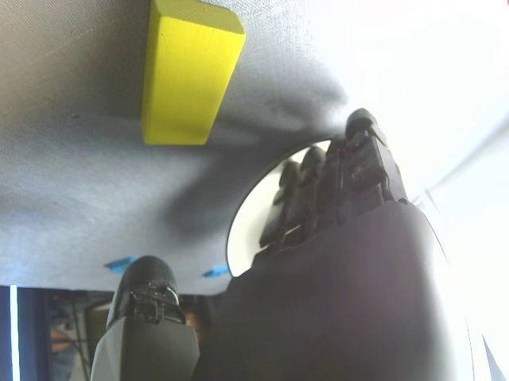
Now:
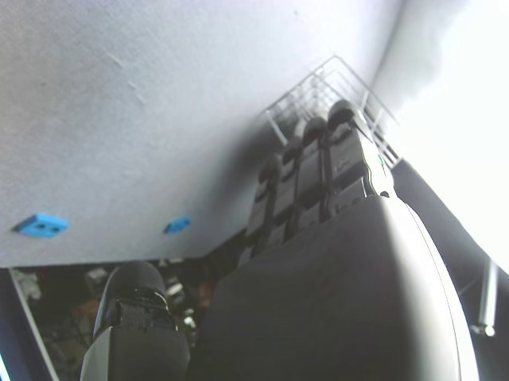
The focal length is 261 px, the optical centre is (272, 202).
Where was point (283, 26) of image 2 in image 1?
[397, 163]
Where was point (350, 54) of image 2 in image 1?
[432, 179]
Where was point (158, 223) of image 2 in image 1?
[207, 271]
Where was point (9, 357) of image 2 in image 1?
[26, 362]
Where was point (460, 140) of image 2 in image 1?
out of view
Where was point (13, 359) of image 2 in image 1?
[29, 365]
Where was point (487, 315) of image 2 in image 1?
out of view
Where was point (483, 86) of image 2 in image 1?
out of view
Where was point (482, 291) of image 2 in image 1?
out of view
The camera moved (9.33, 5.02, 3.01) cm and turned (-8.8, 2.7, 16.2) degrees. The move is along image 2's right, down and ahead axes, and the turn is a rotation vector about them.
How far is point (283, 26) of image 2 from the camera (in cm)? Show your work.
In image 1: (397, 163)
Lens distortion: small
Corrected for the turn = (397, 163) rotated by (8.8, -2.7, -16.2) degrees = (366, 89)
Disparity in x = 366 - 283 = 83 px
Pixels from centre = 366 - 272 = 94 px
Depth = (focal length * move right - pixels from centre * move ahead) / disparity = (261 * 9.33 - 94 * 3.01) / 83 = (2435.13 - 282.94) / 83 = 2152.19 / 83 = 25.9 cm
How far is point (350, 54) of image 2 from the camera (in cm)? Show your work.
In image 1: (432, 179)
Lens distortion: small
Corrected for the turn = (432, 179) rotated by (8.8, -2.7, -16.2) degrees = (403, 96)
Disparity in x = 403 - 350 = 53 px
Pixels from centre = 403 - 272 = 131 px
Depth = (focal length * move right - pixels from centre * move ahead) / disparity = (261 * 9.33 - 131 * 3.01) / 53 = (2435.13 - 394.31) / 53 = 2040.82 / 53 = 38.5 cm
